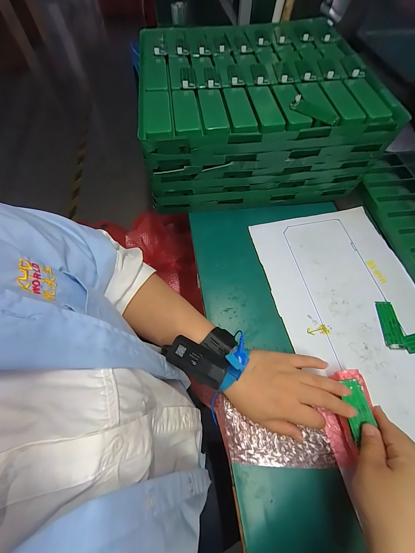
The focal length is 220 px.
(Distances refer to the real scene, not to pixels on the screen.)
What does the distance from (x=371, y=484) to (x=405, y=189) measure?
0.52 metres

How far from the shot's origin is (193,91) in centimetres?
36.4

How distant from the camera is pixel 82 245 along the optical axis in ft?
0.89

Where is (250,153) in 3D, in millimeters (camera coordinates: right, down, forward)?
(66, -188, 339)

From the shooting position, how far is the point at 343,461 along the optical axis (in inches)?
10.36

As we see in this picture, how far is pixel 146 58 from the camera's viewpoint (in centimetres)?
43.1

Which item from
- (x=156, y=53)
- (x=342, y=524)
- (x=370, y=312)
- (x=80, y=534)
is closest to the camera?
(x=80, y=534)

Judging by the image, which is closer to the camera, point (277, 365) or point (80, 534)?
point (80, 534)

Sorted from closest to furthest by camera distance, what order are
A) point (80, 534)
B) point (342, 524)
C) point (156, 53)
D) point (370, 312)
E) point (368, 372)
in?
point (80, 534) < point (342, 524) < point (368, 372) < point (370, 312) < point (156, 53)

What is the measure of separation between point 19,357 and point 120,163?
5.824ft

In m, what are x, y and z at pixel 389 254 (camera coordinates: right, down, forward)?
(0.328, -0.039, 0.394)

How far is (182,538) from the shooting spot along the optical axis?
0.591ft

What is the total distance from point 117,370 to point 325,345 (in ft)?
0.94

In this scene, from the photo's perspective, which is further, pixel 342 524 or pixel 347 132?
pixel 347 132

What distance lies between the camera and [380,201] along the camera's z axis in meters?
0.44

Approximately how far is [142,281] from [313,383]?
9.81 inches

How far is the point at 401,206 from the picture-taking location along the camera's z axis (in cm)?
43.0

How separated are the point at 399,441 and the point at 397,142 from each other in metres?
0.67

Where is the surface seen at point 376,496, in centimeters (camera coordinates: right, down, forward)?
(14.6, 19.0, 18.7)

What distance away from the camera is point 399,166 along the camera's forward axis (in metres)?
0.48

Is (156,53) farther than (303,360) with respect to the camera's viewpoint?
Yes

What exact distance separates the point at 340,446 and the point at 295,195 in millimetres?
400

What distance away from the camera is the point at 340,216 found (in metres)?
0.43
